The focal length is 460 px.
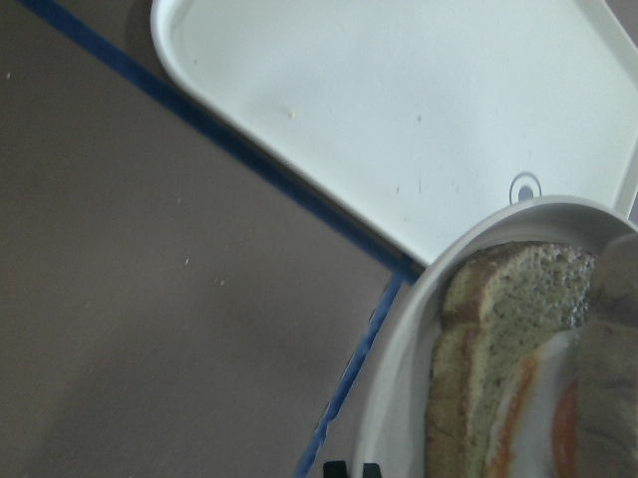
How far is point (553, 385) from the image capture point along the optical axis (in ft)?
0.613

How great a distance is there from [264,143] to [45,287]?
12.6cm

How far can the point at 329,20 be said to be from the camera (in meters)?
0.271

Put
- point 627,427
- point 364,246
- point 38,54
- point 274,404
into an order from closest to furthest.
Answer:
point 627,427, point 38,54, point 274,404, point 364,246

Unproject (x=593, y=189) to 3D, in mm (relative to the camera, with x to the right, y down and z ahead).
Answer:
(230, -44, 388)

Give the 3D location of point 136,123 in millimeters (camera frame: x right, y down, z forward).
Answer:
(-90, -58, 227)

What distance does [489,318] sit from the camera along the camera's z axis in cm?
17.8

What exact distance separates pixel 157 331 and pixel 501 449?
6.58 inches

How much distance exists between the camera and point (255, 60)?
0.252m

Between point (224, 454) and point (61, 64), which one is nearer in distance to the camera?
point (61, 64)

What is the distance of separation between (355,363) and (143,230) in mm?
150

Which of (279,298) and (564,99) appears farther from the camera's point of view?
(564,99)

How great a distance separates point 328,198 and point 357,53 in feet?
0.296

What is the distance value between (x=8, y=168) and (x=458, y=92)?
26.8 centimetres

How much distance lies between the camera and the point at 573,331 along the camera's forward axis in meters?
0.190

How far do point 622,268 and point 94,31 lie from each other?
0.251m

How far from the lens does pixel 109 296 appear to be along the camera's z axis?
22.5cm

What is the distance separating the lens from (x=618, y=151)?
402 mm

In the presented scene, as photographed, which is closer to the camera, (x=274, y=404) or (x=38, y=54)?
(x=38, y=54)

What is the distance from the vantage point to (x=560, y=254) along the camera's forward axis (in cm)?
19.1

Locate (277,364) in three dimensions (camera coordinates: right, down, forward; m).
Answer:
(-0.024, 0.071, 0.266)

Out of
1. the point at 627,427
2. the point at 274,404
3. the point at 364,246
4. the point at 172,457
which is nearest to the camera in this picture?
the point at 627,427

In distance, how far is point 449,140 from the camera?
315mm
